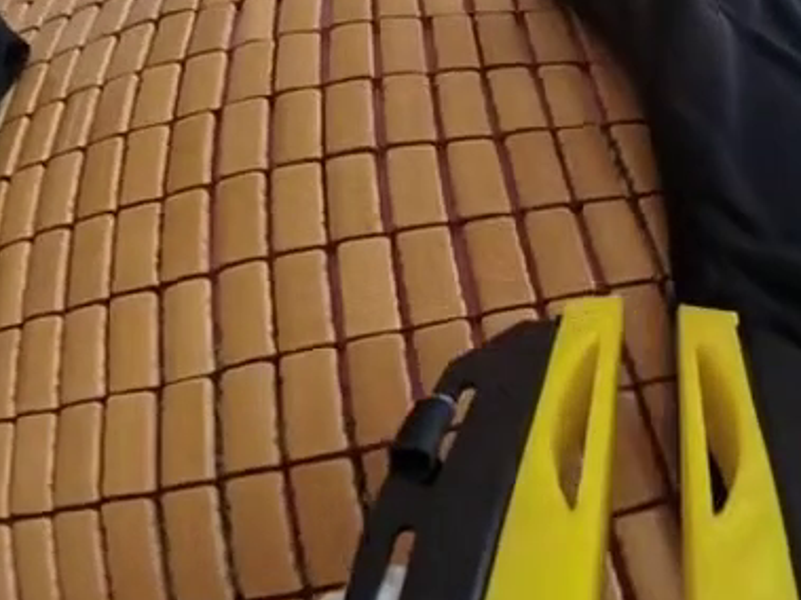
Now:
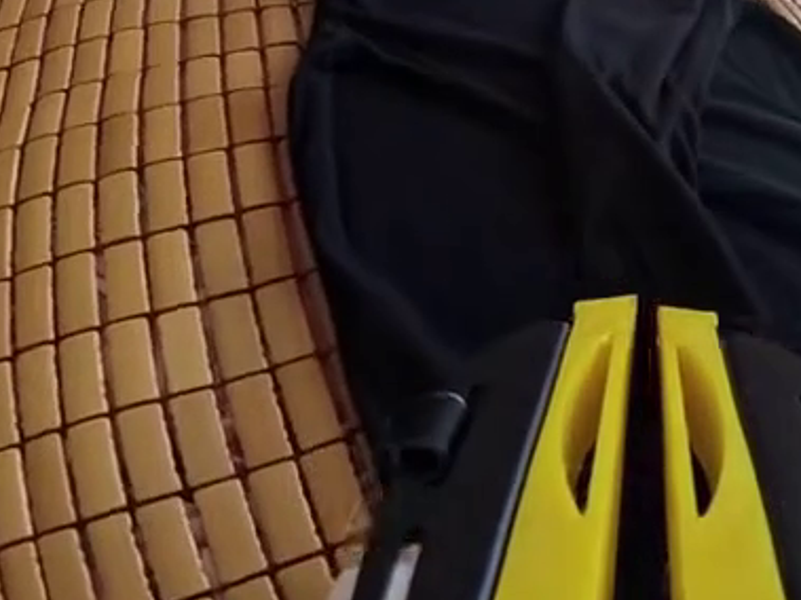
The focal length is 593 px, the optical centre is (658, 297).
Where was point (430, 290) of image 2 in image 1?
out of view
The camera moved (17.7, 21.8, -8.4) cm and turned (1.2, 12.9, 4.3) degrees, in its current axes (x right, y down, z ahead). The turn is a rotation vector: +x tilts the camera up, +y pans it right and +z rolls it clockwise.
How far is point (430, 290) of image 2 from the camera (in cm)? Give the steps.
In image 1: out of view, so can't triangulate
Depth by eye ≈ 31.1 cm
